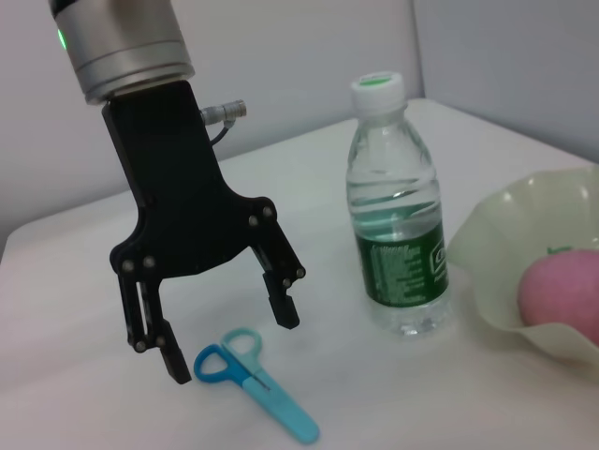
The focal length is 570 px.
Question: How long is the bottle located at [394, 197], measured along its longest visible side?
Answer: ~177 mm

